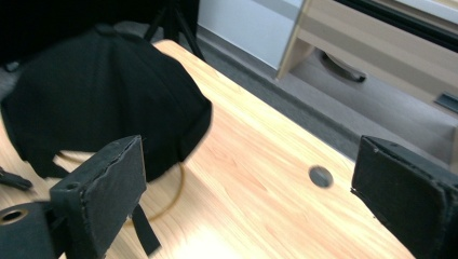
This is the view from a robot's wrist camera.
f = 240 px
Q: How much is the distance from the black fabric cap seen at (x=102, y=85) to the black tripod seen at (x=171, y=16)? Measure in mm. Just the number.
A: 1512
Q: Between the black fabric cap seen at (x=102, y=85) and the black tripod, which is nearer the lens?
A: black fabric cap
